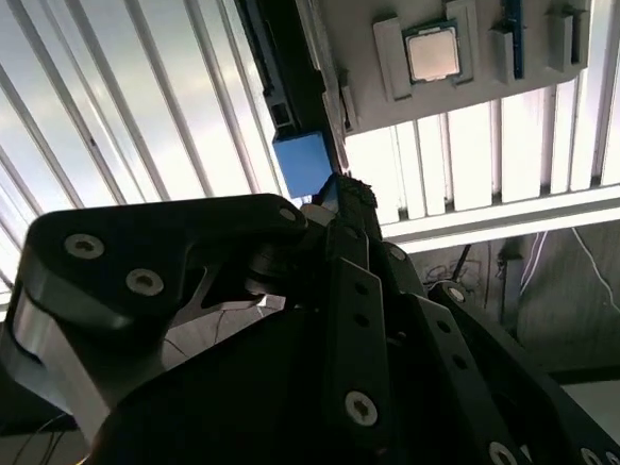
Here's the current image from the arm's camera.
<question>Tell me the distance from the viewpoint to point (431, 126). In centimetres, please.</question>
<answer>32.5 centimetres.</answer>
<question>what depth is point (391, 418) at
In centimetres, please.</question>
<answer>6.7 centimetres.</answer>
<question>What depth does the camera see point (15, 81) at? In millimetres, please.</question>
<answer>322 millimetres.</answer>
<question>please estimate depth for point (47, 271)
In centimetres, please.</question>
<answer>6.8 centimetres.</answer>
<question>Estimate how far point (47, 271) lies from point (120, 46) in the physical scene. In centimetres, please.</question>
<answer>29.2 centimetres.</answer>
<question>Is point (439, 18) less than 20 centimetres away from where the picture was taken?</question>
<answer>No.</answer>
